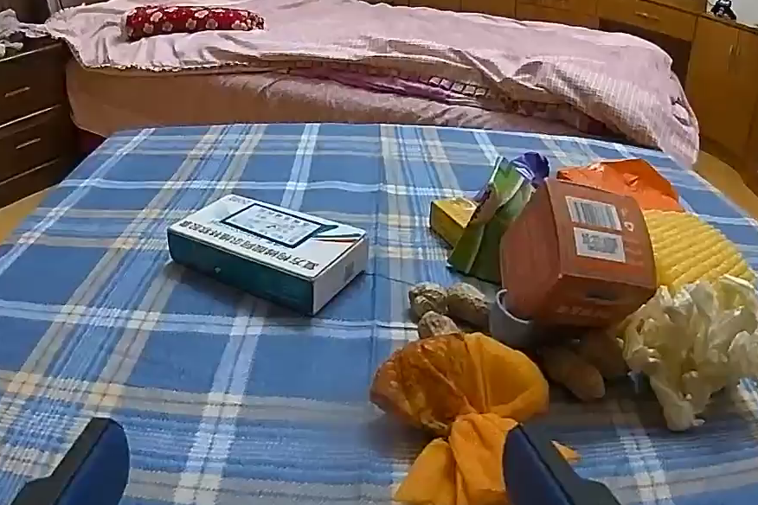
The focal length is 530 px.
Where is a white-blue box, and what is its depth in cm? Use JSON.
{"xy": [269, 251], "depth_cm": 23.8}
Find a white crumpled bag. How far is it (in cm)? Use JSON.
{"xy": [706, 341], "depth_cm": 15.9}
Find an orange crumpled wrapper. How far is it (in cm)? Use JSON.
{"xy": [455, 402], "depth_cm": 16.5}
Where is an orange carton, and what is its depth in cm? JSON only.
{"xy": [576, 255], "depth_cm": 16.7}
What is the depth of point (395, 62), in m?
1.03
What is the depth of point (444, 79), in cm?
99.0
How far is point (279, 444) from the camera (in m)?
0.17
